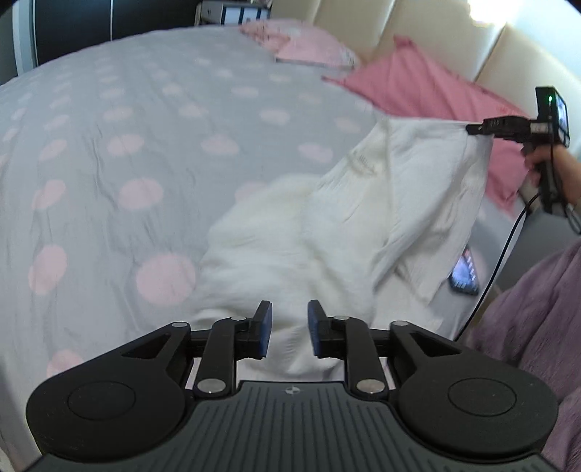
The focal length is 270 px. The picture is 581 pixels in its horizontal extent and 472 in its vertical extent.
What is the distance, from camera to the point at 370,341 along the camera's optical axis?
0.08 metres

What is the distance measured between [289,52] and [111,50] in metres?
0.76

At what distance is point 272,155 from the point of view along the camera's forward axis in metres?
0.45

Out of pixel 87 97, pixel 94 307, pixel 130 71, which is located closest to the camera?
pixel 94 307

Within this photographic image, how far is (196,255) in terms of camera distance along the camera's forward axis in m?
0.30

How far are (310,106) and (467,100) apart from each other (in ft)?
1.64

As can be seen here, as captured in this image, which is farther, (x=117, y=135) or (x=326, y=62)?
(x=326, y=62)

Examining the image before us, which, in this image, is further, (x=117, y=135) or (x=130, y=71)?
(x=130, y=71)

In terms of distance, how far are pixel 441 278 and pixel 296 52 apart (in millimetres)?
937

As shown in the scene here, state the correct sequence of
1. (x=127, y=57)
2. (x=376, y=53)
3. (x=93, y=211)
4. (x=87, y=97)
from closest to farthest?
1. (x=93, y=211)
2. (x=87, y=97)
3. (x=127, y=57)
4. (x=376, y=53)

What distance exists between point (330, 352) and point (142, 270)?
256 millimetres

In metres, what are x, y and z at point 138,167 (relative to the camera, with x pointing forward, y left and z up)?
(0.362, 0.243, 0.116)

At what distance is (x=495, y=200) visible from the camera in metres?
0.59

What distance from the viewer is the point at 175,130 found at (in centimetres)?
43.6

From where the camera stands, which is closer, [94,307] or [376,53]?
[94,307]

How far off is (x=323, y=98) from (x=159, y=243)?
22.89 inches

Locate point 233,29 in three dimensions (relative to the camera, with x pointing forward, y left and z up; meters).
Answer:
(1.078, 0.323, 1.115)

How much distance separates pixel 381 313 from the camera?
306mm

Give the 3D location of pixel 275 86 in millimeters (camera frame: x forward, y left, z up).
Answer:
(642, 52, 416)

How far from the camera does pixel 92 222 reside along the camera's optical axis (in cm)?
28.8

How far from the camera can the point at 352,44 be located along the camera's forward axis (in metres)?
0.99

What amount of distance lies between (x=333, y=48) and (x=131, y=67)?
2.596 feet

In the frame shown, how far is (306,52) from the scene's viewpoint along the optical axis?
0.86 m
